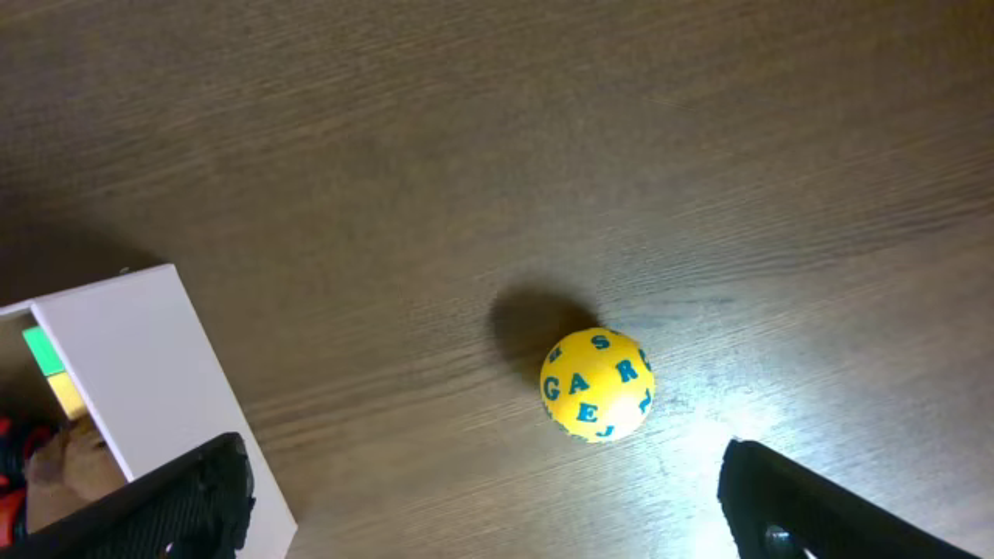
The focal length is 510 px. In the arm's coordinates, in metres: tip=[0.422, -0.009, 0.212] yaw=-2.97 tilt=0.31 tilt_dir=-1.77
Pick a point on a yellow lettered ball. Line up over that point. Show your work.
Yellow lettered ball: at (598, 381)
Where the gripper would land: (452, 285)
Offset right in the picture ~ 0.075 m
Offset up in the picture ~ -0.042 m
Picture right, in the arm's axes = (cos(yaw), sin(yaw)) = (cos(-2.97), sin(-2.97)) = (-0.985, -0.171)
Picture up, in the arm's axes = (-sin(yaw), cos(yaw)) = (0.171, -0.985)
Move = offset right * picture right + offset up * picture up = 0.075 * (-0.985, -0.171) + (-0.042) * (0.171, -0.985) = (-0.081, 0.029) m
New position = tip + move = (0.422, -0.009) + (-0.081, 0.029) = (0.341, 0.020) m
Length of the move = sqrt((-0.081)**2 + 0.029**2) = 0.086 m
Lined up to begin with (within 0.02 m)? 0.086 >= 0.02, so no
